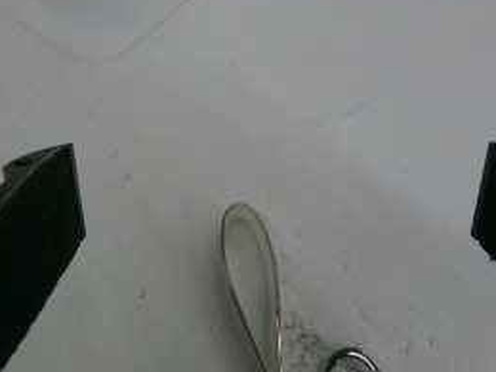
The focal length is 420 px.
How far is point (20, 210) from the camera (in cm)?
7.1
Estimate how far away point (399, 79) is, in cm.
22.6
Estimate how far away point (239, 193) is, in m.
0.197
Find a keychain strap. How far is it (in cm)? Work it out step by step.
Position in the image: (254, 281)
Edge pixels: (232, 292), (278, 282)
Size in the image = √((278 − 232)² + (292 − 282)²) = 47 px
Actual size ≈ 2.0 cm
Depth = focal length × actual size ÷ size in the image = 420 × 2.0 ÷ 47 = 17.9 cm
